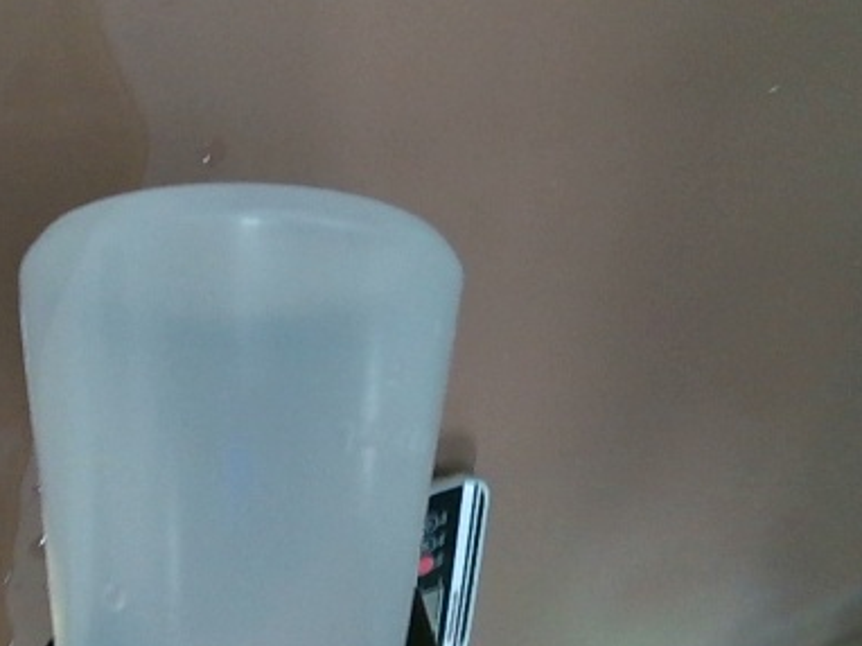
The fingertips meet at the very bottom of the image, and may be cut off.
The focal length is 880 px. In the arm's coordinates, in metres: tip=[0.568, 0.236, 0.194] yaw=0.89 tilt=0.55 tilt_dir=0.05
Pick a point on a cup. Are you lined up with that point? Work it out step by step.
Cup: at (240, 344)
Where the gripper would land: (68, 225)
Offset right in the image ≈ -0.003 m
Offset up in the image ≈ 0.072 m (as if seen from straight overhead; perspective puts the point's pixel below the landing spot)
Image right, in the arm's axes = (cos(yaw), sin(yaw)) = (cos(0.89), sin(0.89)) = (0.629, 0.777)
Image up, in the arm's axes = (-sin(yaw), cos(yaw)) = (-0.777, 0.629)
Move = offset right × image right + offset up × image up = -0.003 × (0.629, 0.777) + 0.072 × (-0.777, 0.629) = (-0.058, 0.043) m
New position = tip + move = (0.568, 0.236) + (-0.058, 0.043) = (0.510, 0.279) m
Distance to move = √((-0.058)² + 0.043²) = 0.072 m
Lined up (within 0.02 m)? 0.072 ≥ 0.02, so no
